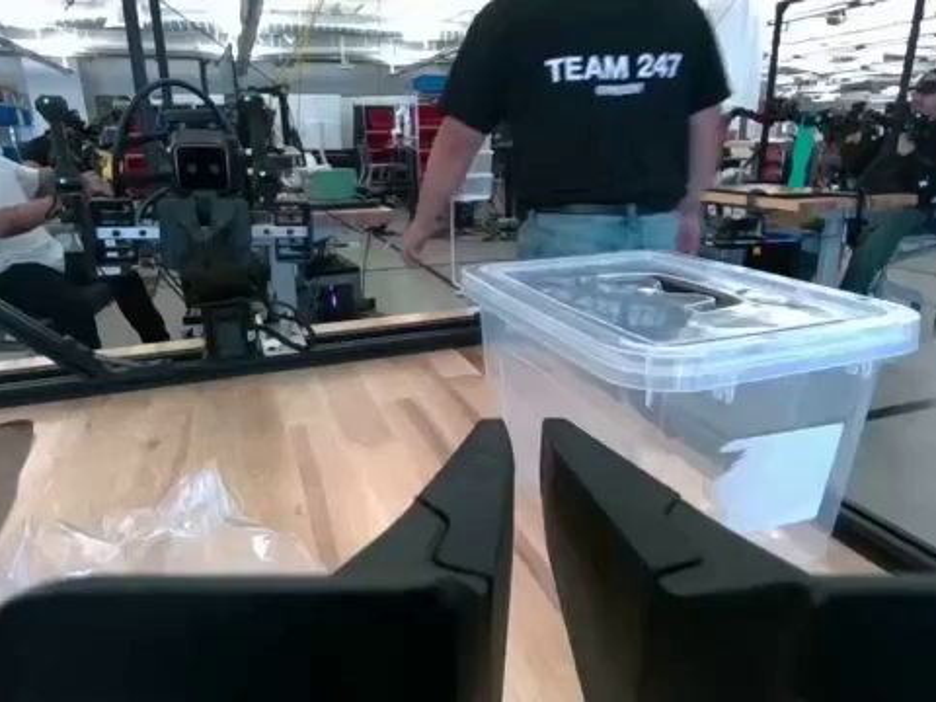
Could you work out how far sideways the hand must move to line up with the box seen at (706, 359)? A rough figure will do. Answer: Best guess: 100 mm to the right.
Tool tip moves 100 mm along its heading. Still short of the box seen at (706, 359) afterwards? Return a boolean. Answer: True
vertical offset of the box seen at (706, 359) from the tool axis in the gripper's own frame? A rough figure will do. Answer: The gripper should go 52 mm down.
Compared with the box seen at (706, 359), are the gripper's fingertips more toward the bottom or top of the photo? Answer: The gripper's fingertips are closer to the bottom edge than the box seen at (706, 359).
